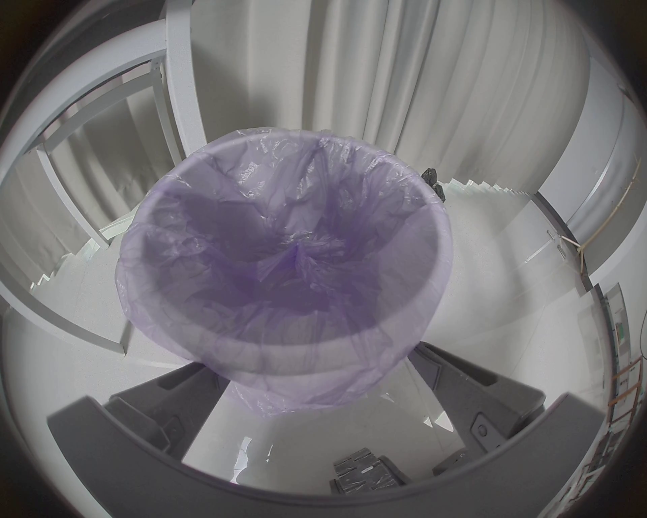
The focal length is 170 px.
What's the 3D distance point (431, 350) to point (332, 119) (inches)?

19.0

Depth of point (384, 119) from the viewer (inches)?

14.2

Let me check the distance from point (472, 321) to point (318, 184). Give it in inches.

17.5

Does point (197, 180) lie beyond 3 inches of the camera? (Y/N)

Y.

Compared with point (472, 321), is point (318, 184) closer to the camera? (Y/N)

Y.

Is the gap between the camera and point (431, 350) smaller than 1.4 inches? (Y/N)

N.

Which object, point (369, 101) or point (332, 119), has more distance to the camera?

point (332, 119)

